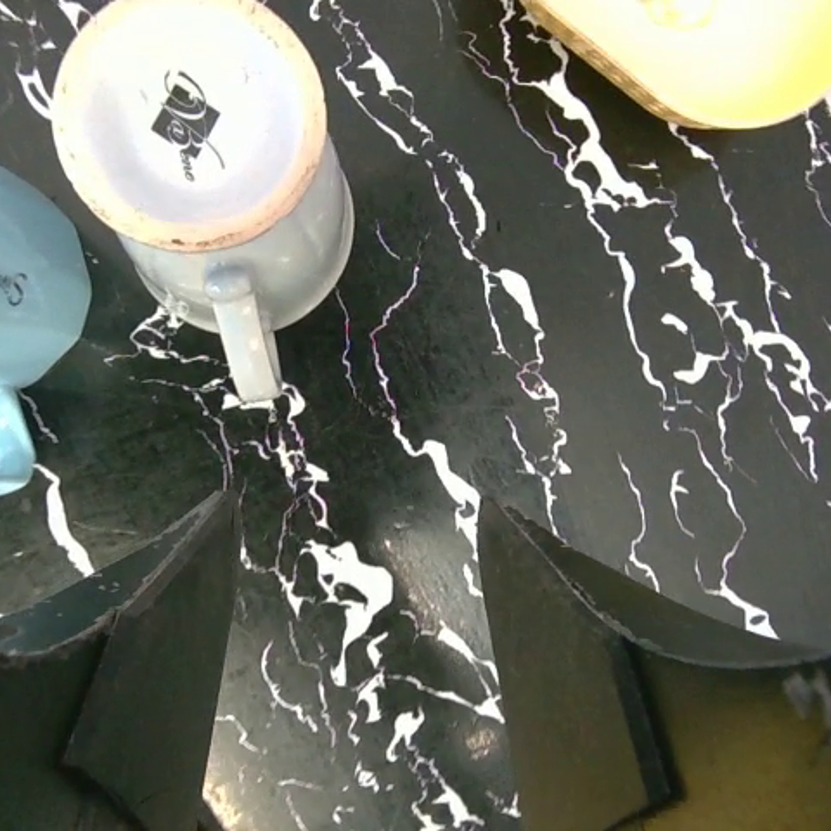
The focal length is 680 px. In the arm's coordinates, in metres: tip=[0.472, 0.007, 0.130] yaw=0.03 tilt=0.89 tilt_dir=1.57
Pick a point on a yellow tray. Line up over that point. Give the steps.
Yellow tray: at (736, 64)
Where the gripper would land: (349, 478)
Error right in the picture ≈ 0.150 m
Error up in the picture ≈ 0.158 m
Picture right, in the arm's axes = (cos(yaw), sin(yaw)) = (cos(0.03), sin(0.03)) = (1.000, 0.030)
Picture up, in the arm's axes = (-sin(yaw), cos(yaw)) = (-0.030, 1.000)
Move = error right × picture right + error up × picture up = 0.150 × (1.000, 0.030) + 0.158 × (-0.030, 1.000) = (0.145, 0.163) m
New position = tip + move = (0.472, 0.007) + (0.145, 0.163) = (0.617, 0.170) m
Length of the move = √(0.145² + 0.163²) = 0.218 m
Lined up to begin with (within 0.02 m)? 0.218 ≥ 0.02, so no
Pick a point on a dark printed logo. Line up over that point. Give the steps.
Dark printed logo: at (187, 120)
Where the gripper would land: (349, 478)
Error right in the picture ≈ -0.041 m
Error up in the picture ≈ 0.097 m
Picture right, in the arm's axes = (cos(yaw), sin(yaw)) = (cos(0.03), sin(0.03)) = (1.000, 0.030)
Picture up, in the arm's axes = (-sin(yaw), cos(yaw)) = (-0.030, 1.000)
Move = error right × picture right + error up × picture up = -0.041 × (1.000, 0.030) + 0.097 × (-0.030, 1.000) = (-0.044, 0.096) m
New position = tip + move = (0.472, 0.007) + (-0.044, 0.096) = (0.428, 0.103) m
Length of the move = √((-0.044)² + 0.096²) = 0.106 m
Lined up to begin with (within 0.02 m)? 0.106 ≥ 0.02, so no
